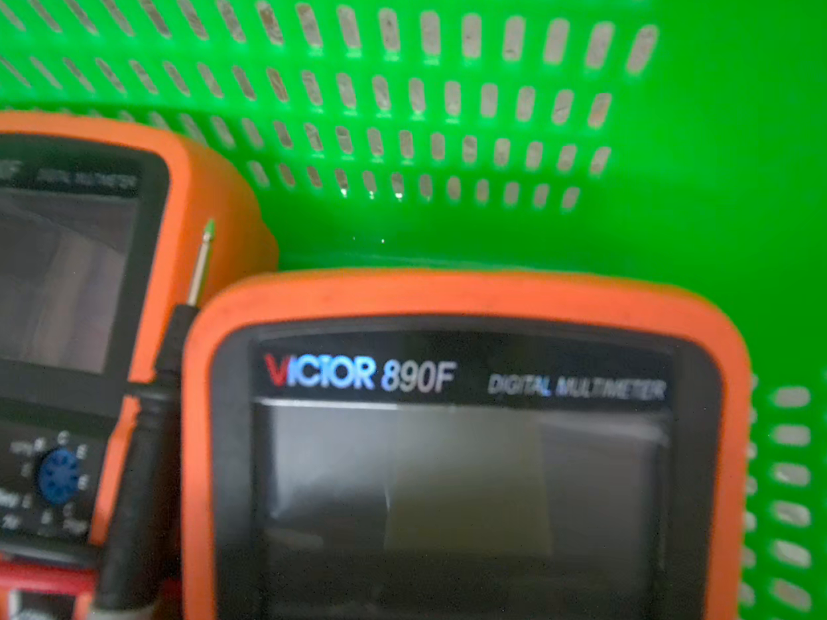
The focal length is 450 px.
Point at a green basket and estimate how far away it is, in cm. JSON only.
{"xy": [426, 123], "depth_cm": 11.5}
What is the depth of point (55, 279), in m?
0.085
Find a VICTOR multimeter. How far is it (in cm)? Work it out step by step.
Pixel: (466, 449)
Edge pixels: (183, 521), (741, 521)
Apparent size = 741 - 183 = 558 px
True size ≈ 7.9 cm
Distance = focal length * true size / apparent size = 450 * 7.9 / 558 = 6.4 cm
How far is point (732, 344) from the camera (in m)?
0.062
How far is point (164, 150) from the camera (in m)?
0.088
